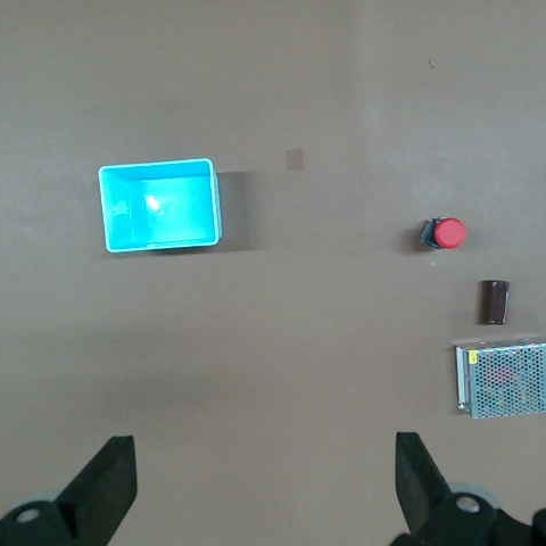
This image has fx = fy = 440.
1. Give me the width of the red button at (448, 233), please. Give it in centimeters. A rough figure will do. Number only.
4
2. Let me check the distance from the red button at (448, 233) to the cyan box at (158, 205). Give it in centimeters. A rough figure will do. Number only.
39
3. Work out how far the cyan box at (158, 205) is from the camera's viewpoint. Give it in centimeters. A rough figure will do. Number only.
62
